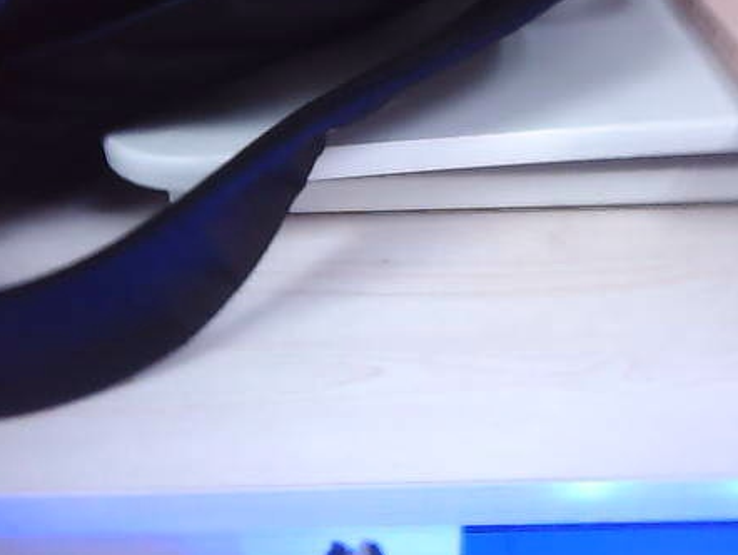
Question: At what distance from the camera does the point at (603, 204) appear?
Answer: Roughly 373 millimeters.

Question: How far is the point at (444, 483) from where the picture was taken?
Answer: It's about 265 millimeters away.

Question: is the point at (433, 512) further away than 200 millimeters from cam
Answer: yes

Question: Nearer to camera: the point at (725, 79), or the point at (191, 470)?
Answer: Pretty sure it's the point at (191, 470).

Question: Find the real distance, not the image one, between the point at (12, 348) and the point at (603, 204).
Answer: Somewhere around 267 millimeters.

